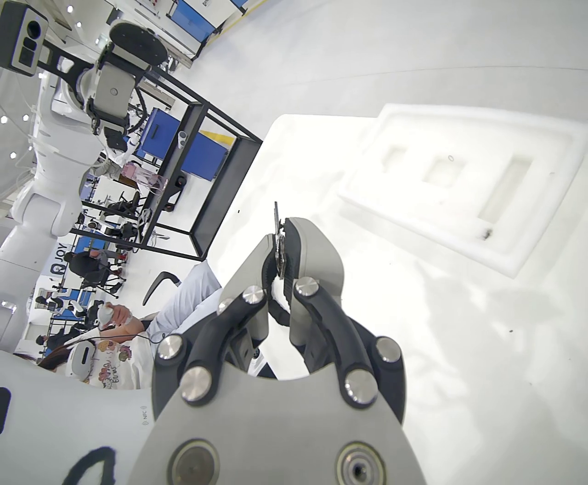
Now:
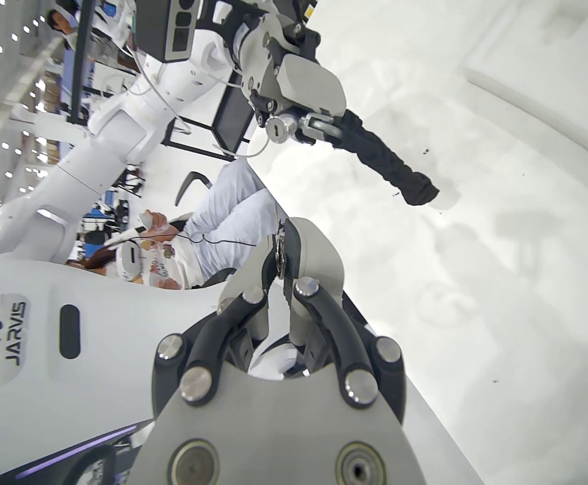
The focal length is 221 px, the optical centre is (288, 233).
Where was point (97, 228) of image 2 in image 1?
[63, 330]
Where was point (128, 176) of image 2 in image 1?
[110, 276]
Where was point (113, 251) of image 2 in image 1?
[68, 351]
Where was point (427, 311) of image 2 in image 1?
hidden
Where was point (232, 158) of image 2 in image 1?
[204, 258]
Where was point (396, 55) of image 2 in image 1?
[305, 185]
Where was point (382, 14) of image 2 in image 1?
[296, 159]
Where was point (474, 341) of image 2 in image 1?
hidden
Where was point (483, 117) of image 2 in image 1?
[359, 224]
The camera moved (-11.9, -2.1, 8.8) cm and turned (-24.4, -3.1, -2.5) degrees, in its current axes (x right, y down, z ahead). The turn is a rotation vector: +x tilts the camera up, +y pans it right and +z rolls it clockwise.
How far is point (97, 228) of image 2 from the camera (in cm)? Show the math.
Match in image 1: (63, 330)
Lens distortion: too large to triangulate
Depth by eye ≈ 458.3 cm
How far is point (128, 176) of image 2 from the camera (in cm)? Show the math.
Match in image 1: (110, 276)
Lens distortion: too large to triangulate
Depth by eye ≈ 424.9 cm
